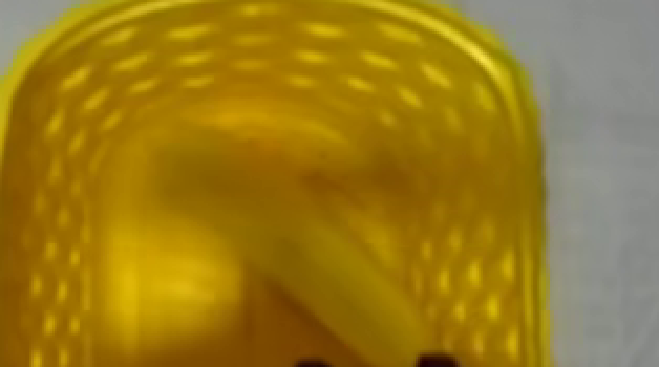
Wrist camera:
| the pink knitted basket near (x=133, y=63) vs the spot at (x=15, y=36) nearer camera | pink knitted basket not found |
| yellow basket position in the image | (x=45, y=261) |
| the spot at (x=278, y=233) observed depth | 341 mm |
